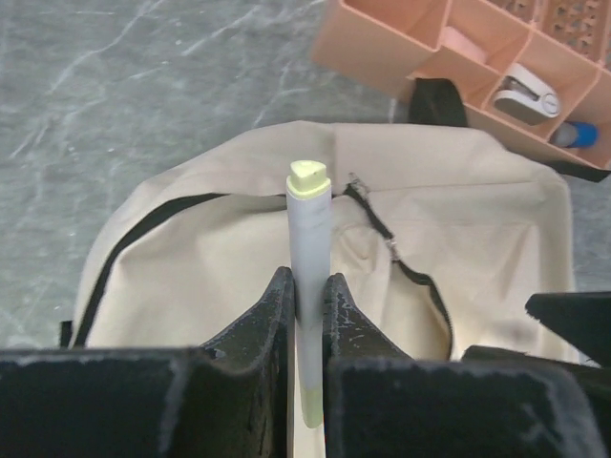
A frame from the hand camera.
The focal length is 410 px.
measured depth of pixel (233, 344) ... 3.3 in
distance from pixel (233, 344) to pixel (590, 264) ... 19.5 in
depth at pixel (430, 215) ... 12.4 in
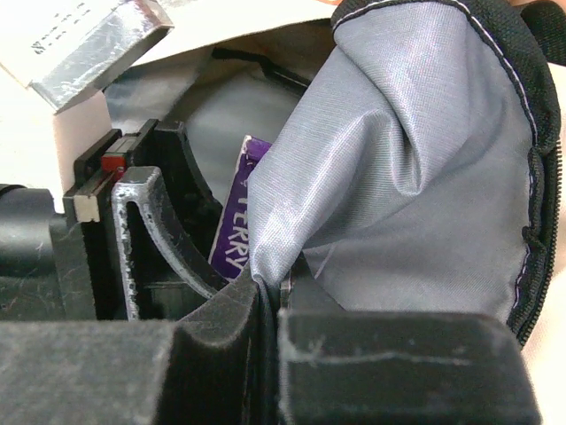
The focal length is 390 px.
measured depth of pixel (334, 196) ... 4.2 in
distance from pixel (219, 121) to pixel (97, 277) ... 7.2 in
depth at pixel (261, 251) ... 4.1 in
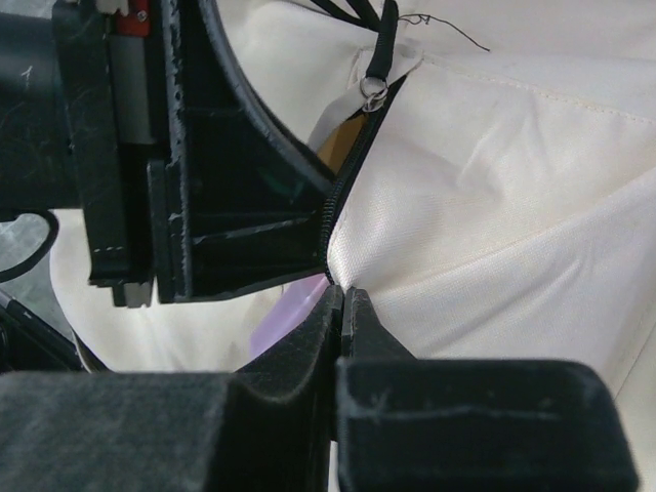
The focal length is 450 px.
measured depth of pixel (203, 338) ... 11.4 in
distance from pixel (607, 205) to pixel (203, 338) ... 9.3 in
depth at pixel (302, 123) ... 10.6 in
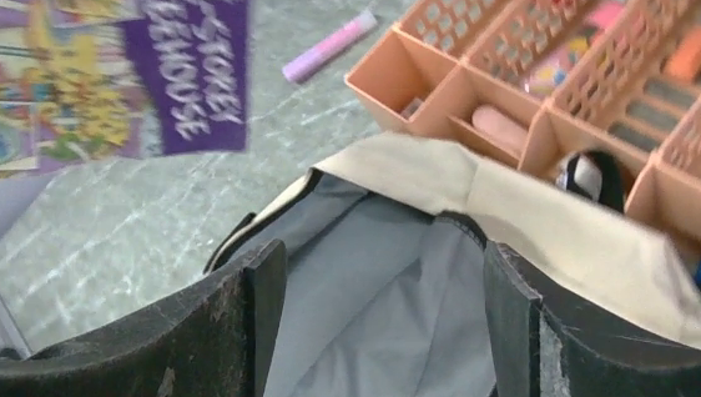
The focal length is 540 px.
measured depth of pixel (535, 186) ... 13.8 in
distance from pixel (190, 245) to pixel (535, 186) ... 14.7 in
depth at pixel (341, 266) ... 17.7 in
